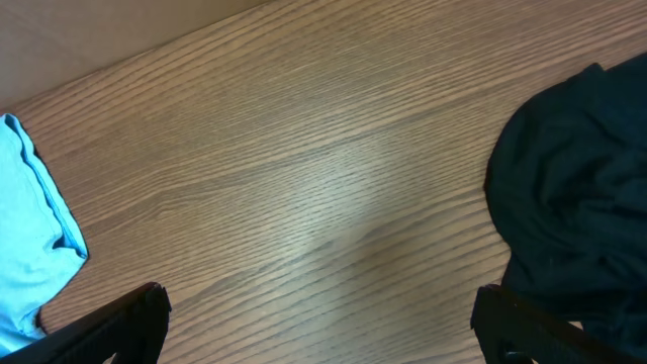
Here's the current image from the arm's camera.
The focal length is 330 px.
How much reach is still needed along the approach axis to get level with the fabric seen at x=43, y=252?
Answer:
20.1 centimetres
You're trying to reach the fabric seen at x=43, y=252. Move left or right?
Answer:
left
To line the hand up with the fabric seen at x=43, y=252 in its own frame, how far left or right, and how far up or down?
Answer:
left 28.8 centimetres; down 13.6 centimetres
